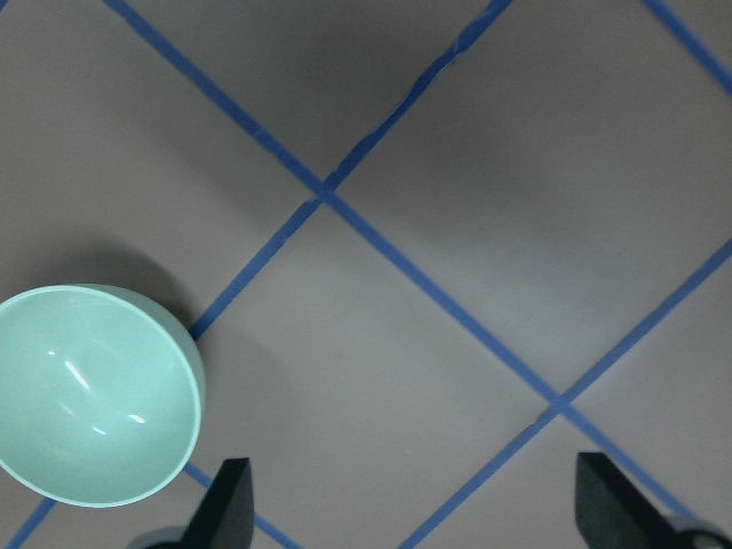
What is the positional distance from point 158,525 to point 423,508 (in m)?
0.200

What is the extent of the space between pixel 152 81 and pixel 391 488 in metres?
0.319

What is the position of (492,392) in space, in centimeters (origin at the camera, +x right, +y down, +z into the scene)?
(8.5, 8.0, 36.4)

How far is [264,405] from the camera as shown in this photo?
1.231 feet

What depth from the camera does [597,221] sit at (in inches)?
13.20

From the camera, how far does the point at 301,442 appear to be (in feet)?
1.247

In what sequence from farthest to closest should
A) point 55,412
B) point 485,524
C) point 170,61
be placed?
point 485,524 > point 55,412 > point 170,61

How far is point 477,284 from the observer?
0.348m

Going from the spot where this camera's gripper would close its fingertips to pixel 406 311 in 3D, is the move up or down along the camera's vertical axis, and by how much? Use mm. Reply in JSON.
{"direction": "up", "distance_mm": 34}

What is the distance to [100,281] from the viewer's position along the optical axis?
1.185ft

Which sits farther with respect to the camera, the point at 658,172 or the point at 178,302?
the point at 178,302

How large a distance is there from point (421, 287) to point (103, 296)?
0.196 meters

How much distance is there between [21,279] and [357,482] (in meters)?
0.275

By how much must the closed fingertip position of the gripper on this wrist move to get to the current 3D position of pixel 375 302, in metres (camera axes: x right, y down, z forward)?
(-0.008, -0.040, 0.194)

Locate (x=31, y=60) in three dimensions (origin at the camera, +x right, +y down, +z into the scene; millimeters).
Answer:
(-212, -136, 332)

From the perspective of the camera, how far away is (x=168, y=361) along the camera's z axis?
36.4 centimetres

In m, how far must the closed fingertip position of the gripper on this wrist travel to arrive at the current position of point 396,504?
0.251

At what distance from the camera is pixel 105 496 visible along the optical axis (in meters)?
0.334

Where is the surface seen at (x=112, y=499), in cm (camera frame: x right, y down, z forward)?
(-16.1, 14.0, 33.2)

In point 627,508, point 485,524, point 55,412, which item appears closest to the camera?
point 627,508

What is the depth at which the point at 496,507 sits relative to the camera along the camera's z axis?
1.253ft

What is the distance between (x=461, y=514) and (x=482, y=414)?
0.260ft

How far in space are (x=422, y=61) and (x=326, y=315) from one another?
0.172m

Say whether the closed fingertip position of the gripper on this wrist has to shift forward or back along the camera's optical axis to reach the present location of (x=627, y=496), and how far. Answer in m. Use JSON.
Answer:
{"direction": "back", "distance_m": 0.041}

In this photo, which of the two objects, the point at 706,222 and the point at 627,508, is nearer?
the point at 627,508

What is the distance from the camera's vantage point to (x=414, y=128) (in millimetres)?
329

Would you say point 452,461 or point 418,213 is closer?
point 418,213
